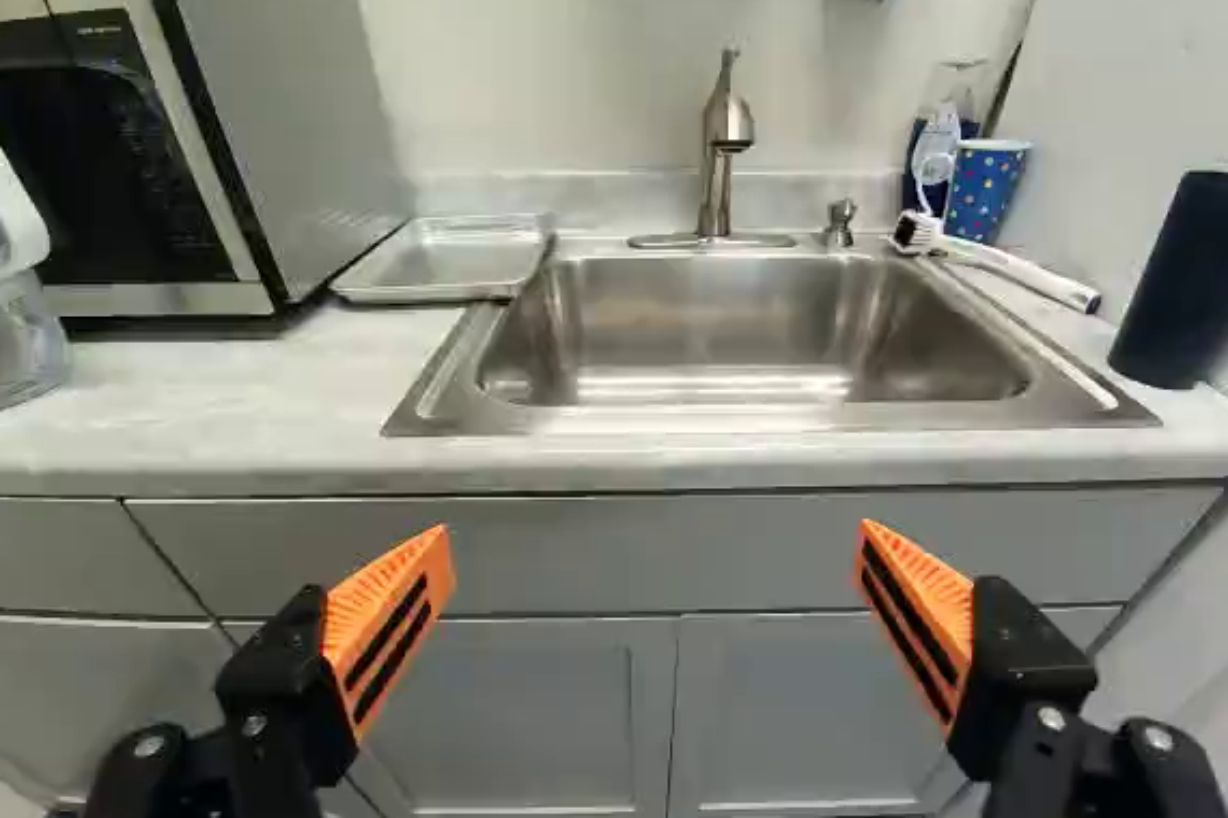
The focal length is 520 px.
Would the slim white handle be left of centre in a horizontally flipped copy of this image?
yes
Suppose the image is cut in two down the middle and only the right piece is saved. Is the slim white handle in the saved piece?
yes
